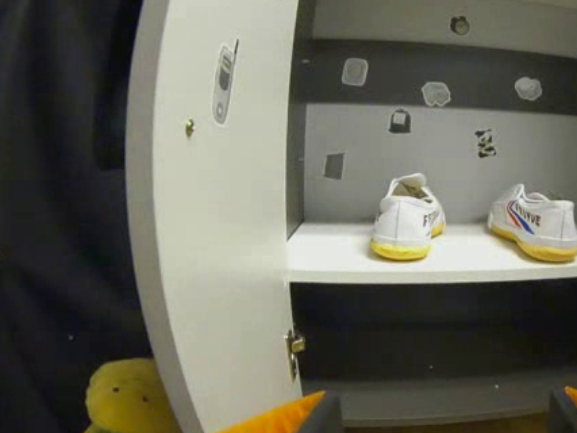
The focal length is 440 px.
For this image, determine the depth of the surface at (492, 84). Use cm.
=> ~61.7 cm
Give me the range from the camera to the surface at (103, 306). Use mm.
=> ~904 mm
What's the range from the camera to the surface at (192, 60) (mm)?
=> ~196 mm
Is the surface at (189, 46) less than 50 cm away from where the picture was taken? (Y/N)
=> Y
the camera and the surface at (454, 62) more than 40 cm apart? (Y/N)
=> Y
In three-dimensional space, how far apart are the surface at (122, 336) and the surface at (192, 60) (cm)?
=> ~89.0 cm
